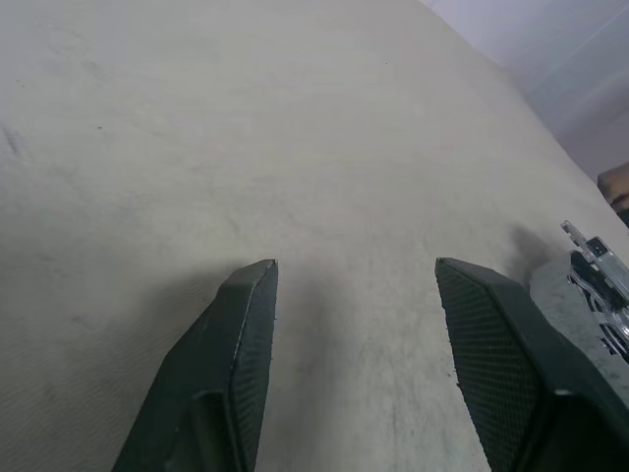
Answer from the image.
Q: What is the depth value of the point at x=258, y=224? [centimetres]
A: 12.7
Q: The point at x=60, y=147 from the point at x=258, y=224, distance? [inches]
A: 2.3
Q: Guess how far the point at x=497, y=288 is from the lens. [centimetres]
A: 7.6
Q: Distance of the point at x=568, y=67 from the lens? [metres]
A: 0.861
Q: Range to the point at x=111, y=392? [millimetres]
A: 78
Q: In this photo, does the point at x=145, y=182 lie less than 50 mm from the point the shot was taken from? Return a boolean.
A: False
